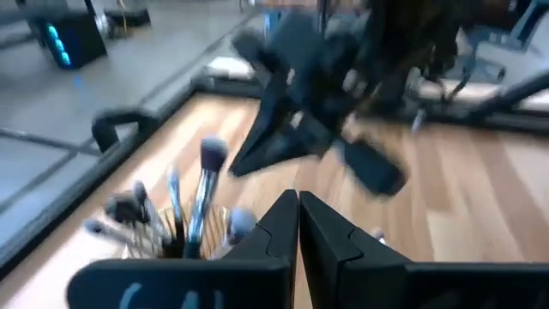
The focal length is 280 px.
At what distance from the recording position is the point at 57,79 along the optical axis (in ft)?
8.252

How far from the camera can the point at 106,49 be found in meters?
3.090

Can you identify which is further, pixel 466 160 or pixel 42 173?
pixel 42 173

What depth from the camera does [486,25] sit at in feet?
6.943

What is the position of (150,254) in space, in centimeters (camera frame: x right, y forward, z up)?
(-8.5, 18.7, -6.6)

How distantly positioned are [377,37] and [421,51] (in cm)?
4.1

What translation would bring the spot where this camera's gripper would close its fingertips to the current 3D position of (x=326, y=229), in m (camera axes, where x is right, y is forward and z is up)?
(0.003, -0.036, 0.000)

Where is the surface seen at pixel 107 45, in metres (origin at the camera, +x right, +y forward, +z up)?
(-1.939, 3.160, 1.277)

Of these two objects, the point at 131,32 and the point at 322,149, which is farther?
the point at 131,32

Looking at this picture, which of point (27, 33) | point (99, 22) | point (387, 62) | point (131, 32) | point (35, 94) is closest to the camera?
point (387, 62)

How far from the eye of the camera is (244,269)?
1.35 inches

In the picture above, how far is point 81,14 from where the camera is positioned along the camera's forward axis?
260.6cm

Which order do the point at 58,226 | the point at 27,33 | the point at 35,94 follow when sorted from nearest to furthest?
the point at 58,226 → the point at 35,94 → the point at 27,33

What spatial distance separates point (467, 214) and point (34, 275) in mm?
469

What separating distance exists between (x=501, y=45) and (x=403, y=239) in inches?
105.40

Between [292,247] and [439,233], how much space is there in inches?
12.03

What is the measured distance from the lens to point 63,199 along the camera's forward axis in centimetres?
32.6

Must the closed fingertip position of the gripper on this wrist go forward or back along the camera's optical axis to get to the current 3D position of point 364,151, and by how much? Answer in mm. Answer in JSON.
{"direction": "forward", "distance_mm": 77}

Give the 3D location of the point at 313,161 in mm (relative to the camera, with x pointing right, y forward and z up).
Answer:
(53, 400, -7)

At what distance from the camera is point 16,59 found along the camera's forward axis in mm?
2843

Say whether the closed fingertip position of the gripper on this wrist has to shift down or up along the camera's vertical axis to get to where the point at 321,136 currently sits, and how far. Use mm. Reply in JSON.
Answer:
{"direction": "up", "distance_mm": 35}

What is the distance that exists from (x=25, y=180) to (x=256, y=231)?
2018 millimetres

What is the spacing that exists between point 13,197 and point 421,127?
189.5 cm

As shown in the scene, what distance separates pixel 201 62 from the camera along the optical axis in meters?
2.777

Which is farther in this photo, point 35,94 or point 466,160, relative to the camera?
point 35,94

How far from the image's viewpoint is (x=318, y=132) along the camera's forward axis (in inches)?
8.53

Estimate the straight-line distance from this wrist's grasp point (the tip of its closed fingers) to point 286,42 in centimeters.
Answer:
11.4
